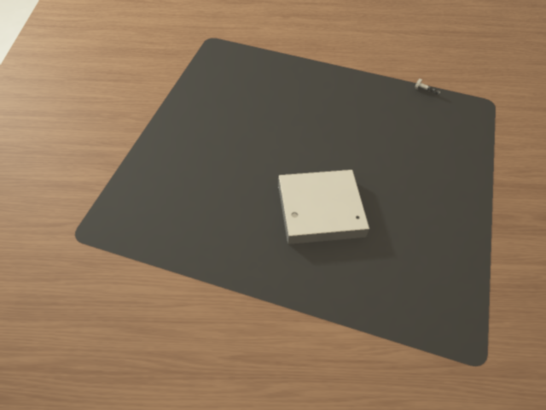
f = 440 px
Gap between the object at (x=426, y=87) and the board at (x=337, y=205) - 194 millimetres
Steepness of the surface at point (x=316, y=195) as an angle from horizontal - 0°
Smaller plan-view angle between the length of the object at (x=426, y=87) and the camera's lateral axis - 35°
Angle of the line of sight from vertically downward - 35°
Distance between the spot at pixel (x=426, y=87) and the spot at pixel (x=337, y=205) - 253 millimetres
